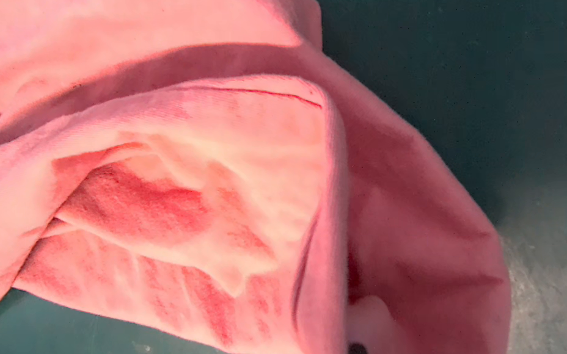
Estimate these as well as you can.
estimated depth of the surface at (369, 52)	6.2 in
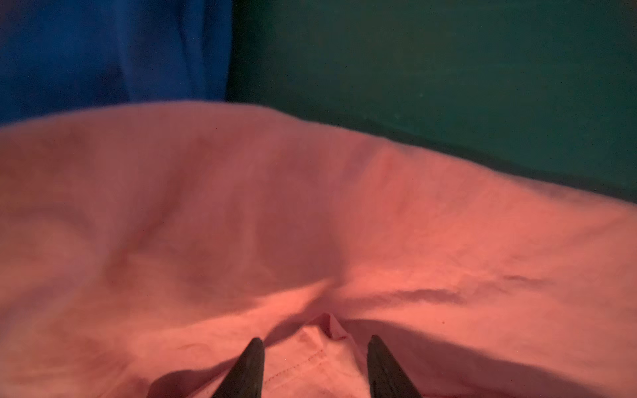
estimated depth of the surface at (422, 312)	5.0 in
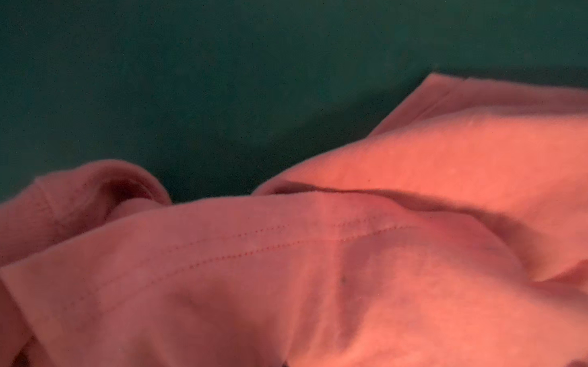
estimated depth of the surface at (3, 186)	4.3 in
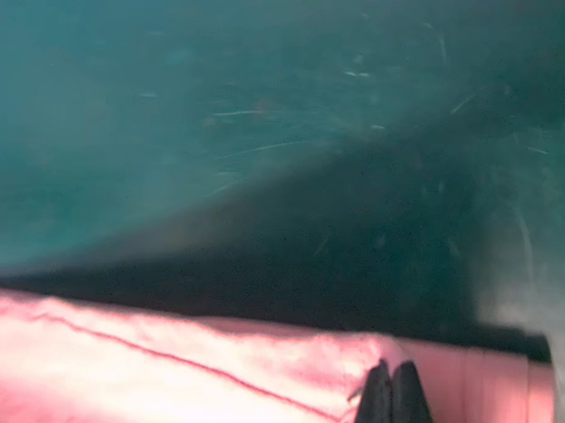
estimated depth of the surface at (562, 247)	4.8 in
